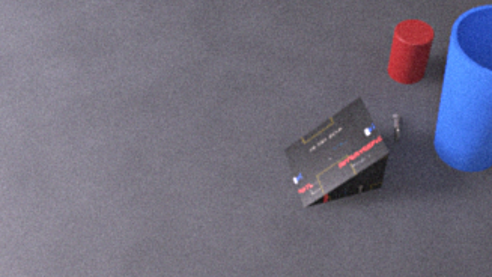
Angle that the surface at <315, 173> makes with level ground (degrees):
36
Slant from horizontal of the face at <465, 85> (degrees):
84
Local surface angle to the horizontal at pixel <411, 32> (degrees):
0
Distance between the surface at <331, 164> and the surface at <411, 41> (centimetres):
13.3
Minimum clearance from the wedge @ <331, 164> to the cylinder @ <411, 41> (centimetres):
7.3
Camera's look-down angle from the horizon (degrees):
51
